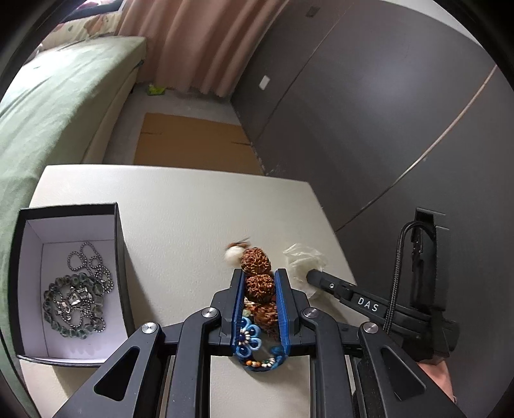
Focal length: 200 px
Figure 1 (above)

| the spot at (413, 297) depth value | 11.2 cm |
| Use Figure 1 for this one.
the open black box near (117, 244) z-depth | 10.8 cm |
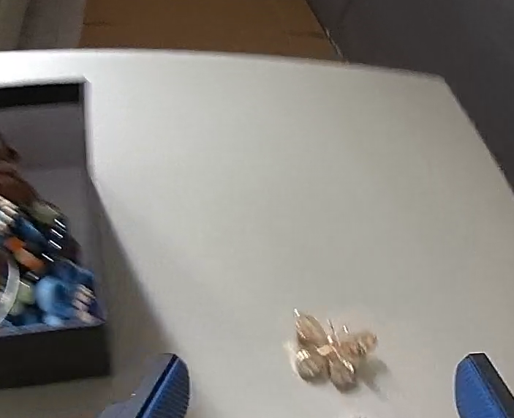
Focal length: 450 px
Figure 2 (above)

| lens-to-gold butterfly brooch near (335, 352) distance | 19.6 cm |
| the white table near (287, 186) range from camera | 25.2 cm |
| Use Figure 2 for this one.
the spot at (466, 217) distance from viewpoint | 27.3 cm |
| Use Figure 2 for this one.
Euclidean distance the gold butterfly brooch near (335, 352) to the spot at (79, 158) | 15.6 cm |
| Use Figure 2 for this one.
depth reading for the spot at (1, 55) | 25.6 cm |
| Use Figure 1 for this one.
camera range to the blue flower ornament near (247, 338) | 14.9 cm |
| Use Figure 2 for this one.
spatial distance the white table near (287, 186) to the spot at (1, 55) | 21.3 cm |
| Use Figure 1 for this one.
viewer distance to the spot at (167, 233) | 18.7 cm |
